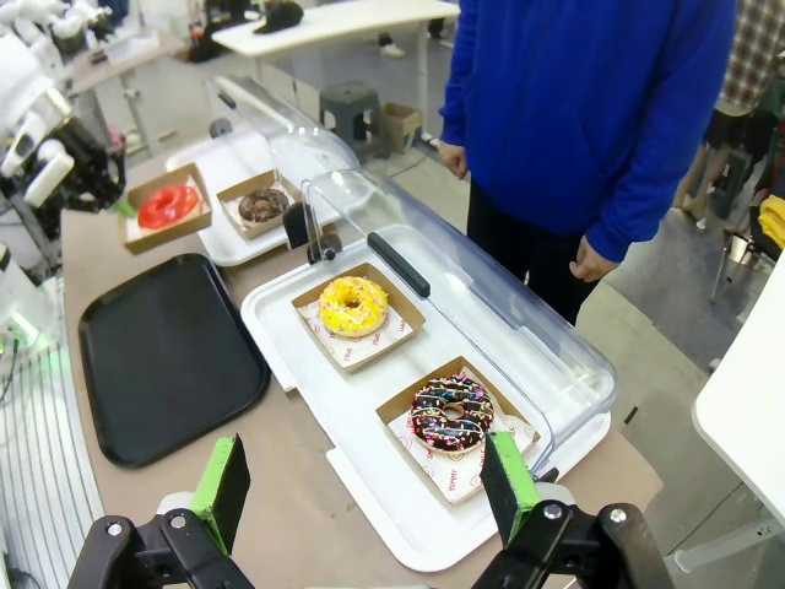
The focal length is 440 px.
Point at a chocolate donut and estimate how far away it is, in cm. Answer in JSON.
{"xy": [456, 393], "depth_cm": 49.0}
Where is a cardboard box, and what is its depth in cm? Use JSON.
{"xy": [401, 306], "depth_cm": 60.4}
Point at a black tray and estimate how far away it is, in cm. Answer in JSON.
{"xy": [173, 361], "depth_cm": 58.3}
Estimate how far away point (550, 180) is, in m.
0.63
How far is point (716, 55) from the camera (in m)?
0.37
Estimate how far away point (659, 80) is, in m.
0.45
